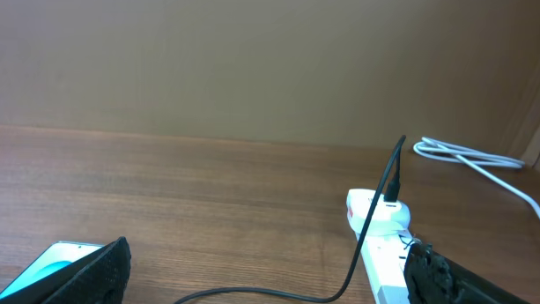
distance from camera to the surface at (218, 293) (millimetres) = 289
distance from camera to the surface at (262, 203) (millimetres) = 432
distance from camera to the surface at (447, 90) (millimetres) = 587
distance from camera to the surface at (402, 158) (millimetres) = 605
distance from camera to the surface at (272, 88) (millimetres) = 593
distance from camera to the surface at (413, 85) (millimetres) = 585
